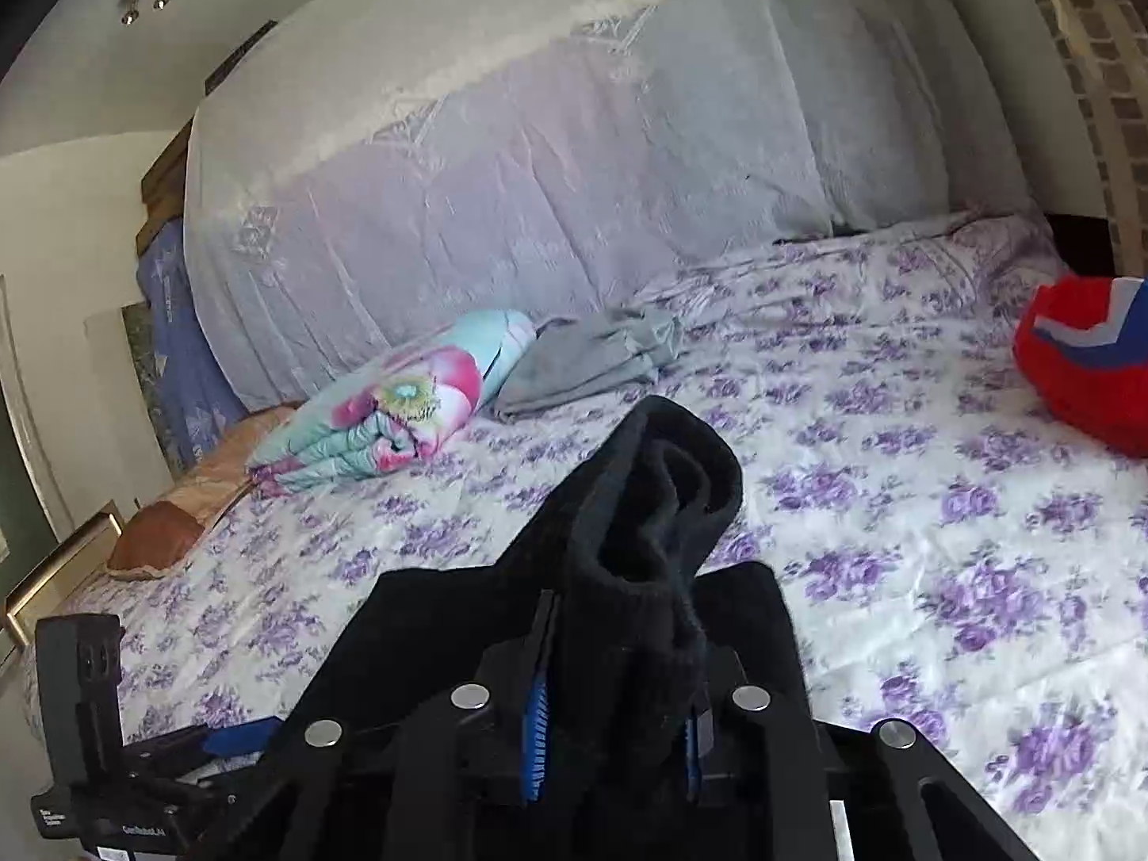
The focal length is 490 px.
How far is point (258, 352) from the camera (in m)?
0.975
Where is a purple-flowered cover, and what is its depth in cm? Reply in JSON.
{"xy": [1002, 583], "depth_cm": 18.6}
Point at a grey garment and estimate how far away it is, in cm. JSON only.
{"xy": [606, 350], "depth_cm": 63.6}
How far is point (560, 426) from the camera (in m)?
0.582
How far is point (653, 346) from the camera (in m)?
0.636
